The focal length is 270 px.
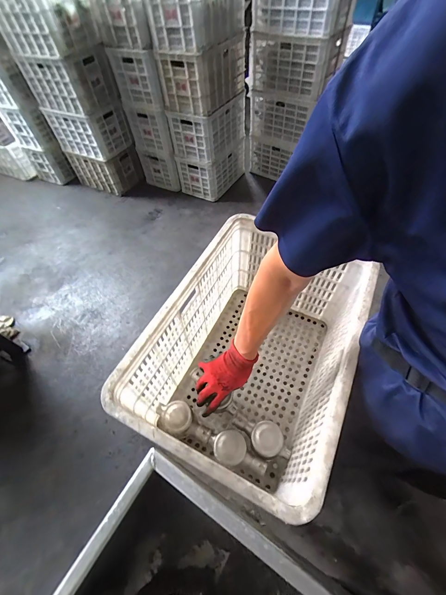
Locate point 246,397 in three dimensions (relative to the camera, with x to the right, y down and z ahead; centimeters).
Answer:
(6.6, 28.1, 75.4)

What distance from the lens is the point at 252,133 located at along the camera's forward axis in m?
2.427

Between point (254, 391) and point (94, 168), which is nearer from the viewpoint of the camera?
point (254, 391)

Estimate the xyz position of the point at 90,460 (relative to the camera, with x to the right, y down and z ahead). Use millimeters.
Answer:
(-601, 740, 1217)

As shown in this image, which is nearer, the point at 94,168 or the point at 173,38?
the point at 173,38

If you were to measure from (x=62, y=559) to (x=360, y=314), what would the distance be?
1.373 metres

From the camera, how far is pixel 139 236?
6.583 feet

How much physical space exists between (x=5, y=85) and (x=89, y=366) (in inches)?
59.52

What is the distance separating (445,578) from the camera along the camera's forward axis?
0.992 metres

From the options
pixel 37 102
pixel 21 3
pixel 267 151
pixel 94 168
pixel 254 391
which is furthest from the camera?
pixel 267 151

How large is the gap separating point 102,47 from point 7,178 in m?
1.269

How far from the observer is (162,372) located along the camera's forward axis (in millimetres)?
638

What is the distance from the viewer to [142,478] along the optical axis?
33.7 cm

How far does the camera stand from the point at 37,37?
1108mm

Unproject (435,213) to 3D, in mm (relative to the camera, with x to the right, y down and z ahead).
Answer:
(152, -60, 191)

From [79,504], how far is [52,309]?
1.053m

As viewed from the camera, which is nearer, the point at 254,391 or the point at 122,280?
the point at 254,391

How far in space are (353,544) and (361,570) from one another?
7.2 cm

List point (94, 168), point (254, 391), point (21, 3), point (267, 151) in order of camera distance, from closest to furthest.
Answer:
point (254, 391), point (21, 3), point (94, 168), point (267, 151)

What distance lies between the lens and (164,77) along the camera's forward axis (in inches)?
62.94

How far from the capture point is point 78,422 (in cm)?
130.0

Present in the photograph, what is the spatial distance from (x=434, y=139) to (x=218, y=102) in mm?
2176

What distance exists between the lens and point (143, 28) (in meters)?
1.481
